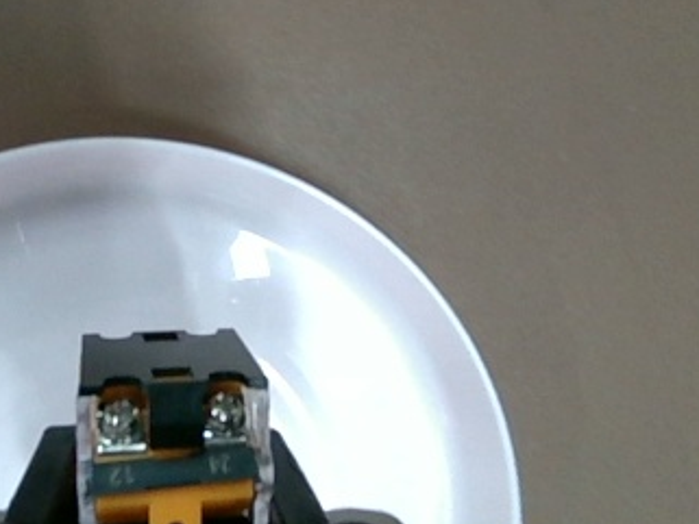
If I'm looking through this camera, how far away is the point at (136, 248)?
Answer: 18.6 cm
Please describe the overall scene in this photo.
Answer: A glossy white plate, only partly in view, rests on a plain brownish surface. At the lower left, a small electrical component with a dark top, metal screws and orange parts is seen in front of the plate, with dark gripper-like parts on either side of it.
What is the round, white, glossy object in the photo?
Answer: A plate or shallow dish.
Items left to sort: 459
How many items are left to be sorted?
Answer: 459 items.
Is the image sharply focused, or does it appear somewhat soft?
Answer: It appears somewhat soft.
